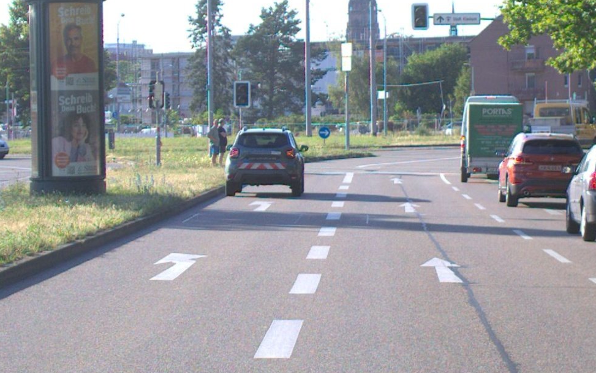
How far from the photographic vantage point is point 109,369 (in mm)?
13668

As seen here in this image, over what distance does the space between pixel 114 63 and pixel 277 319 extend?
25.1m

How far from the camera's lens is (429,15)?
7737 centimetres

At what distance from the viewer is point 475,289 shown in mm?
21205

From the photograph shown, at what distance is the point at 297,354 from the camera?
14678 mm

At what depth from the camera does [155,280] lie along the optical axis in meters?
22.3

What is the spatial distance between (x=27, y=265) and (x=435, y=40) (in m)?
55.9

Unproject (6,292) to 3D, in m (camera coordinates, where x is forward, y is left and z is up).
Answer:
(19.97, 2.77, -1.00)

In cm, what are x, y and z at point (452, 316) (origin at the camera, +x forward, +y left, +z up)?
(1776, -131, -109)

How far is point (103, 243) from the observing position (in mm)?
26985

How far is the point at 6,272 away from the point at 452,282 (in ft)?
15.1

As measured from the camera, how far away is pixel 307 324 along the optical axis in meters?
16.9

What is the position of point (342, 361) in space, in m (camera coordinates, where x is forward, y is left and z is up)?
(14.29, -0.30, -1.18)

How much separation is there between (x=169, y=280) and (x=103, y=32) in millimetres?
20292

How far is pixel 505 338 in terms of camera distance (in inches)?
625

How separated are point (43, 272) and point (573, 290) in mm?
5640

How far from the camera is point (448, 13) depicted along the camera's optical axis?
253 ft
